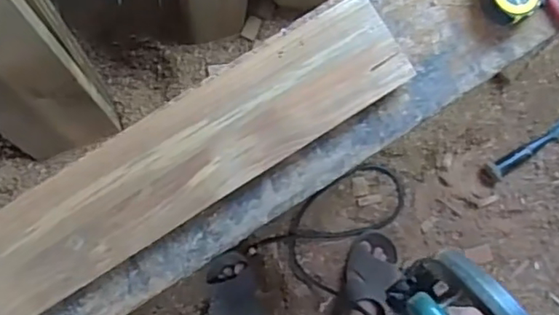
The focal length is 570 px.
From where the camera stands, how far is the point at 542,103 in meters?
1.27

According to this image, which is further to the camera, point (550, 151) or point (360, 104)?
point (550, 151)

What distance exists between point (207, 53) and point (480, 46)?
1.906ft

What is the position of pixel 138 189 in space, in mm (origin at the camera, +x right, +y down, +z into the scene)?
(-154, 34, 610)

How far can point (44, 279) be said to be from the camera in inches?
23.13

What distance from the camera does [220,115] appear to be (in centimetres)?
62.9

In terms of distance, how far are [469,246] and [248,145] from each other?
32.13 inches

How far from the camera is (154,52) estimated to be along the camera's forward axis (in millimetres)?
1115

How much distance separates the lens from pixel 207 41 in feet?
3.73

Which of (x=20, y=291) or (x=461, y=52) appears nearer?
(x=20, y=291)

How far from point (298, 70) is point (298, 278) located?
713 mm

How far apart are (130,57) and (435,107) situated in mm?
657

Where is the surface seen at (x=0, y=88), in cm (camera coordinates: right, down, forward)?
(-44.9, -11.0, 87.5)

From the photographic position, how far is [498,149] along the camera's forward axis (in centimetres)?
128.4

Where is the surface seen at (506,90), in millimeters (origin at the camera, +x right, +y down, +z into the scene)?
(476, -146, 1256)

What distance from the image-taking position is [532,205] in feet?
4.24

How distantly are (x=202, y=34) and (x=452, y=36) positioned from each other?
562mm

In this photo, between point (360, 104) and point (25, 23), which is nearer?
point (360, 104)

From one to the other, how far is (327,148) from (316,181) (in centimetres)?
4.1

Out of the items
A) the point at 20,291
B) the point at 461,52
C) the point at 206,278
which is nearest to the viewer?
the point at 20,291

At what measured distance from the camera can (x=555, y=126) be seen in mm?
1273

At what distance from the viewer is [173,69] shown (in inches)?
43.08

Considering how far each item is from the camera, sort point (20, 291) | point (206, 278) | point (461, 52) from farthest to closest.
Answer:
1. point (206, 278)
2. point (461, 52)
3. point (20, 291)
